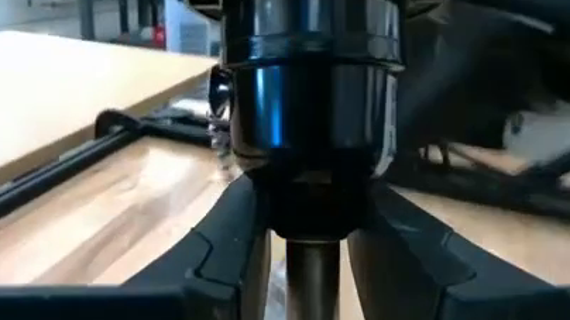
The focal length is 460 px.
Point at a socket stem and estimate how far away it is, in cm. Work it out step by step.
Location: (313, 286)
Edge pixels: (287, 300), (337, 300)
Size in the image = 337 - 287 = 50 px
Physical size ≈ 1.1 cm
Distance = focal length · physical size / size in the image = 460 · 1.1 / 50 = 10.1 cm
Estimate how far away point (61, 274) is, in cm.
40.2
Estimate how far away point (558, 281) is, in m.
0.427
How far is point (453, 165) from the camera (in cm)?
60.2
